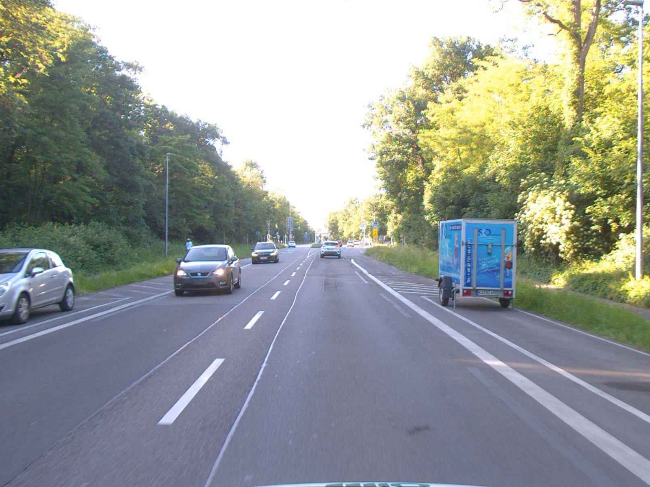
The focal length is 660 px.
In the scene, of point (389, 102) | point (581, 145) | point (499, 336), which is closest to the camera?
point (499, 336)

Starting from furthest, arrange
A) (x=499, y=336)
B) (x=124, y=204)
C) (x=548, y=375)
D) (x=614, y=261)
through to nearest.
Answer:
(x=124, y=204)
(x=614, y=261)
(x=499, y=336)
(x=548, y=375)

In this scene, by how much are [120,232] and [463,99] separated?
28110 millimetres

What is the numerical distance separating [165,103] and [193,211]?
11.4 metres

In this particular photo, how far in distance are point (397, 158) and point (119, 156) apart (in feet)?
93.9

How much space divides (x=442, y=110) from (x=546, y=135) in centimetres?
1933

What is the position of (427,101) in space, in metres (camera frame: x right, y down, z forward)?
(10.00, -13.25, 63.83)

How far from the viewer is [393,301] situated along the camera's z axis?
17.1m

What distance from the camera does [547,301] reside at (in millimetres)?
15547

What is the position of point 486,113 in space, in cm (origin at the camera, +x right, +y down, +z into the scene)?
(1152, -888, 4650)

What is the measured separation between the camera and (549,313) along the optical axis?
14897 mm

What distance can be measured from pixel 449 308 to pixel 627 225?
47.1 ft

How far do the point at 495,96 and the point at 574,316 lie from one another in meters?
32.9

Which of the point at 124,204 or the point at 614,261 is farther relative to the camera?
the point at 124,204

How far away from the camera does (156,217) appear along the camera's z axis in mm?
60571

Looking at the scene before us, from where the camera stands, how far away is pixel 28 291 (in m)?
13.6

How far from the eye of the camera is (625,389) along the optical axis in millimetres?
6924

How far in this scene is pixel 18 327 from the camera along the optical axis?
42.2 ft

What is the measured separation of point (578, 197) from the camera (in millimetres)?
26866

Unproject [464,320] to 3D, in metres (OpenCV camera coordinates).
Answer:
(2.80, 1.48, 13.10)

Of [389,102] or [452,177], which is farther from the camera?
[389,102]

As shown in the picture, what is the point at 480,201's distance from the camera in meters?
38.9

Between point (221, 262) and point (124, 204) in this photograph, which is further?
point (124, 204)
